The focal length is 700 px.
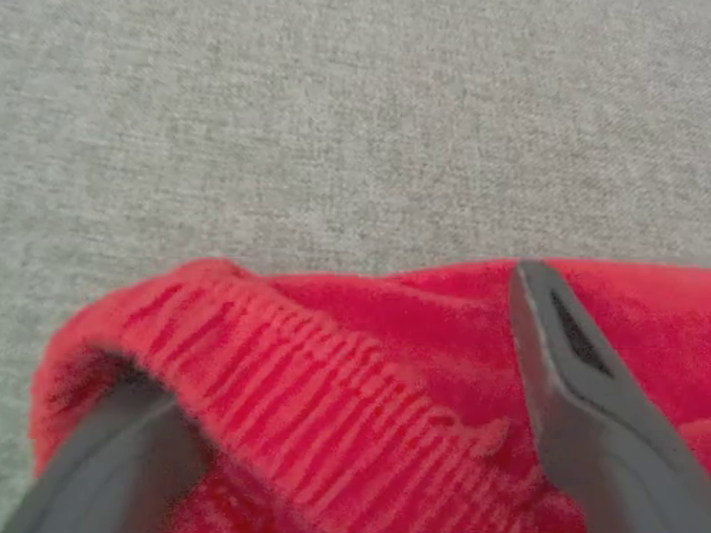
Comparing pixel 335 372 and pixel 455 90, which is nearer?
pixel 335 372

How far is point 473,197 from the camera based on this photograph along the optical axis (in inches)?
4.92

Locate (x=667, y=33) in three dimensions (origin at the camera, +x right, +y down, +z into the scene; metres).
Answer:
(0.079, -0.058, 0.168)

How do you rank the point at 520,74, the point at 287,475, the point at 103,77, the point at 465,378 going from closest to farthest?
the point at 287,475
the point at 465,378
the point at 103,77
the point at 520,74

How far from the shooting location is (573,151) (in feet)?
0.45

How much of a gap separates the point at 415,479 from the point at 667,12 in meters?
0.15

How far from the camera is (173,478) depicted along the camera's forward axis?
8.3 centimetres

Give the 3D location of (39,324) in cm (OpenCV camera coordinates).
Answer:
(-4.4, 0.8, 10.1)

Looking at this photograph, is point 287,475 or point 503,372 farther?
point 503,372

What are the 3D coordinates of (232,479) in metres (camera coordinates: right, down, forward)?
(-0.015, 0.025, 0.089)

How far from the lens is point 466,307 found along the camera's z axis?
106mm

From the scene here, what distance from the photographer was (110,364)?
88 mm

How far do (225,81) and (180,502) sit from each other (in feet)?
0.25

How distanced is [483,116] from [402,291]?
0.164 feet

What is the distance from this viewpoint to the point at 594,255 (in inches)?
4.83

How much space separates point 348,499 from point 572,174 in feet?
0.26

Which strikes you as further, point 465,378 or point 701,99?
point 701,99

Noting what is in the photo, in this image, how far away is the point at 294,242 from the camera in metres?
0.11

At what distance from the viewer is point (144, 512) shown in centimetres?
7.5

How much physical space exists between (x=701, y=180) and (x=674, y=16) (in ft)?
0.20

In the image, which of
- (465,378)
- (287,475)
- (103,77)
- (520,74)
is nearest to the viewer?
(287,475)

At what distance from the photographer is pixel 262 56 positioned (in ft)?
0.45
